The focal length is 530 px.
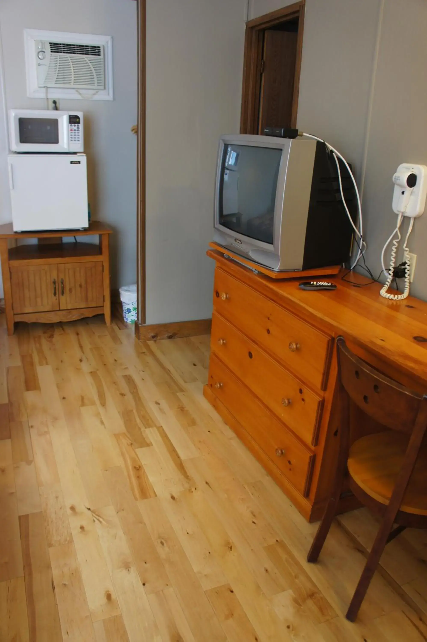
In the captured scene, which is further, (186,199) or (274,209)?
(186,199)

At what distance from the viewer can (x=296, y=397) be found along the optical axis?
6.93 feet

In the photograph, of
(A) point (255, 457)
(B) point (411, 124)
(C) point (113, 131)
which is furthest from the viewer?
(C) point (113, 131)

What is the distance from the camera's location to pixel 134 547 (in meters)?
1.95

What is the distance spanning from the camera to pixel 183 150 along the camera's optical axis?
342 centimetres

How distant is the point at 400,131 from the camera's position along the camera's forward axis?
214 centimetres

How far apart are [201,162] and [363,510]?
2.34 meters

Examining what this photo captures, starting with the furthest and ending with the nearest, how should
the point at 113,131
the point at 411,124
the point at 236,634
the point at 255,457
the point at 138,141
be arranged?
the point at 113,131
the point at 138,141
the point at 255,457
the point at 411,124
the point at 236,634

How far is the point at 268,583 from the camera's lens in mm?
1826

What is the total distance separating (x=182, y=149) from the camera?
342 centimetres

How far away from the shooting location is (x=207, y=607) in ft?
5.67

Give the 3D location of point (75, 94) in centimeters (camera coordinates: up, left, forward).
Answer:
(163, 100, 380)

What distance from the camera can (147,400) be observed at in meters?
2.95

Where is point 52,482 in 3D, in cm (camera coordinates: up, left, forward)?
(-69, 69, 227)

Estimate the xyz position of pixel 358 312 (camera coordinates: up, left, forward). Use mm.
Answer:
(29, -522, 1895)

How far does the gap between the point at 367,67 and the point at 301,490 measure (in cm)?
181

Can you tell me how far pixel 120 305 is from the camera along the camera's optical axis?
14.2 feet

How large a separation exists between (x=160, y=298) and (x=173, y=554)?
6.71ft

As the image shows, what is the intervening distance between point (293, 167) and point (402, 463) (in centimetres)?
115

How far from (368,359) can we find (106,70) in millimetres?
3124

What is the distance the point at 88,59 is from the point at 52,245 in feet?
4.43

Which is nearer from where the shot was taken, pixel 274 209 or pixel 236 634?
pixel 236 634

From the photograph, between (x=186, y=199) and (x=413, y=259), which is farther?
(x=186, y=199)
